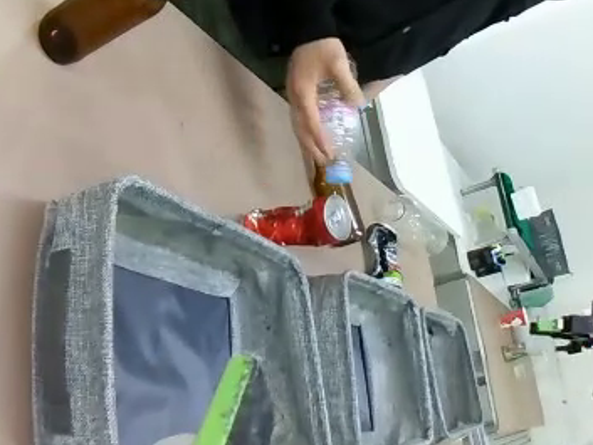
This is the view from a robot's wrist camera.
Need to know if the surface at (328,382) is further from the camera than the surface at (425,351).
no
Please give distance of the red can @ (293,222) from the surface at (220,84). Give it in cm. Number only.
22.2
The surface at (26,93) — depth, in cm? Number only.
46.5
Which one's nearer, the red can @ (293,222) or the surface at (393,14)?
red can @ (293,222)
